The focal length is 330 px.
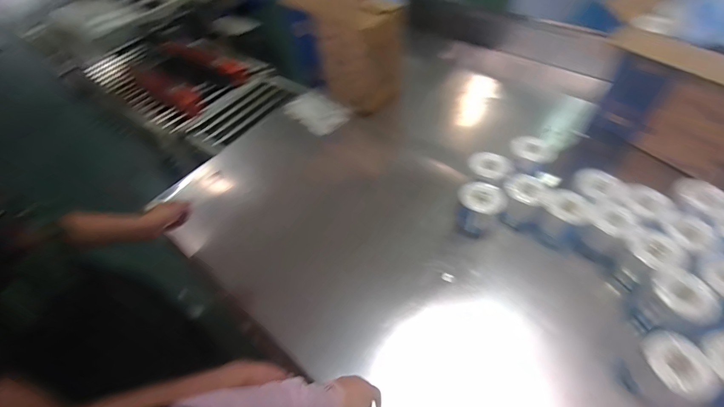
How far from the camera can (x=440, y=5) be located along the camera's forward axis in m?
1.846

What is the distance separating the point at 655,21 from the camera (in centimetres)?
92.6

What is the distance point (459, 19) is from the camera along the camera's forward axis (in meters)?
1.956

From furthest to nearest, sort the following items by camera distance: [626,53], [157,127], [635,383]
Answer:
[157,127]
[626,53]
[635,383]

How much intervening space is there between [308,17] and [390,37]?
295 millimetres

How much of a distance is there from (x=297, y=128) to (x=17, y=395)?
3.787ft

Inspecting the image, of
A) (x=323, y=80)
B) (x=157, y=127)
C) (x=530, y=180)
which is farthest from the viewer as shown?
(x=157, y=127)

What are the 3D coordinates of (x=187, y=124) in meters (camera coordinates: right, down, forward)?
(-0.902, -0.410, 1.718)

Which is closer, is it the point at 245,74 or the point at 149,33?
the point at 149,33

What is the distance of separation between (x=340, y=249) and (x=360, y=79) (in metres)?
0.639

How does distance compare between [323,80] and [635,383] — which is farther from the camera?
[323,80]

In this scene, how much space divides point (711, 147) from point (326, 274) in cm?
124.8

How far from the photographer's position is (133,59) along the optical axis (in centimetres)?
147.3

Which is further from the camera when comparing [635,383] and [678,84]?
[678,84]

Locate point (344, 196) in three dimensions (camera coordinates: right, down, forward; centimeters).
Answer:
(-6.6, -2.5, 125.0)

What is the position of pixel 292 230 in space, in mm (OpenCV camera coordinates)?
(-245, 96, 1165)

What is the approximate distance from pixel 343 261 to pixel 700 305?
963 millimetres

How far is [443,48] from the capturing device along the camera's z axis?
83.30 inches

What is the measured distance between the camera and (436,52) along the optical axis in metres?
2.129

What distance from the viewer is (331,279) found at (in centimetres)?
125.1

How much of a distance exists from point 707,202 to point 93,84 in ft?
7.978

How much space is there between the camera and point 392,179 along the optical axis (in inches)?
54.54

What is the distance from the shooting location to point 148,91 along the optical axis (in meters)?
1.699
